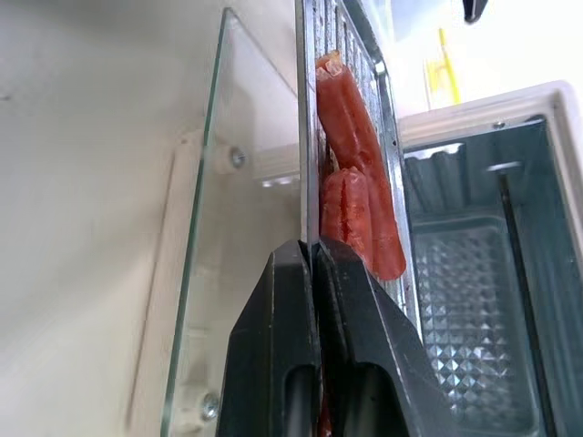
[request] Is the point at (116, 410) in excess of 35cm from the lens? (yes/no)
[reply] No
